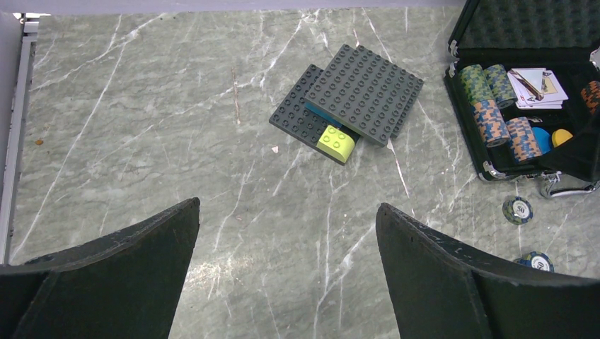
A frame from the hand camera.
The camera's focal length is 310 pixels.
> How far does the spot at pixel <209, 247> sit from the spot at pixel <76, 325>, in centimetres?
32.6
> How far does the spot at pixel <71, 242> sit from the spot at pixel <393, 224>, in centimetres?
39.7
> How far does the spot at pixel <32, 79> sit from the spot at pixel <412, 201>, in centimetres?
57.0
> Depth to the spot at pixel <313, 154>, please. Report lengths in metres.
0.448
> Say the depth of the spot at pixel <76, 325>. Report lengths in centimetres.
6.8
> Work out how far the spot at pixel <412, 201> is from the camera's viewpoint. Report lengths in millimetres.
444
